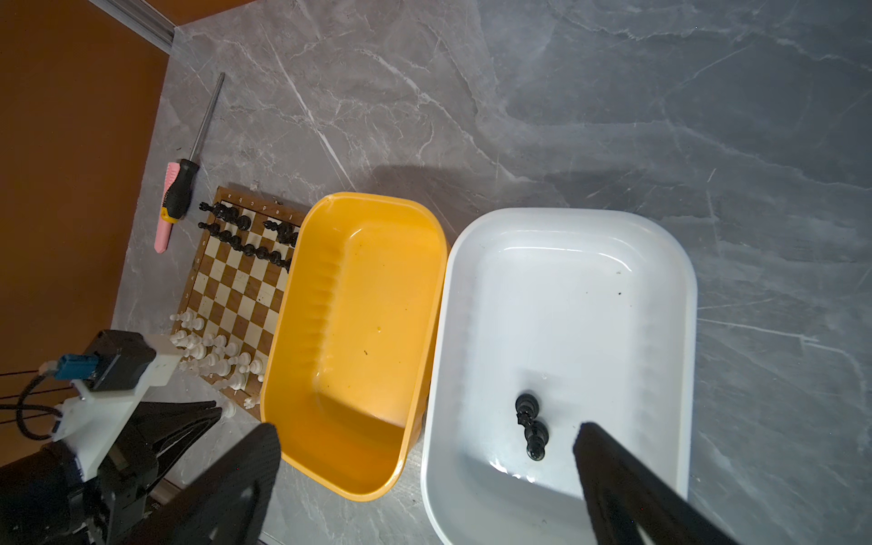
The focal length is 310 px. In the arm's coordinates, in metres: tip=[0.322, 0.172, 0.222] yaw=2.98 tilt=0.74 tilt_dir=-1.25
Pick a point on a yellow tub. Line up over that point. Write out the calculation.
Yellow tub: pixel (346, 384)
Where the gripper would land: (509, 359)
Gap right in the image ≈ -0.179 m
Gap up in the image ≈ -0.033 m
Image right, in the arm's axes = (cos(yaw), sin(yaw)) = (cos(2.98), sin(2.98)) = (-0.987, 0.161)
Image up, in the arm's axes = (-sin(yaw), cos(yaw)) = (-0.161, -0.987)
Move = gap right × image right + gap up × image up = -0.179 × (-0.987, 0.161) + (-0.033) × (-0.161, -0.987) = (0.182, 0.004) m
Goal = tip + move = (0.322, 0.172) + (0.182, 0.004) = (0.504, 0.176) m
Distance to move = √(0.182² + 0.004²) = 0.182 m
Lined up already (within 0.02 m)? 0.182 ≥ 0.02, so no
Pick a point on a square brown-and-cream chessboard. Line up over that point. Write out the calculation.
Square brown-and-cream chessboard: pixel (234, 288)
Where the gripper would land: (509, 359)
Gap right in the image ≈ -0.354 m
Gap up in the image ≈ 0.073 m
Image right, in the arm's axes = (cos(yaw), sin(yaw)) = (cos(2.98), sin(2.98)) = (-0.987, 0.161)
Image up, in the arm's axes = (-sin(yaw), cos(yaw)) = (-0.161, -0.987)
Move = gap right × image right + gap up × image up = -0.354 × (-0.987, 0.161) + 0.073 × (-0.161, -0.987) = (0.338, -0.129) m
Goal = tip + move = (0.322, 0.172) + (0.338, -0.129) = (0.660, 0.043) m
Distance to move = √(0.338² + (-0.129)²) = 0.362 m
Lined up already (within 0.02 m)? 0.362 ≥ 0.02, so no
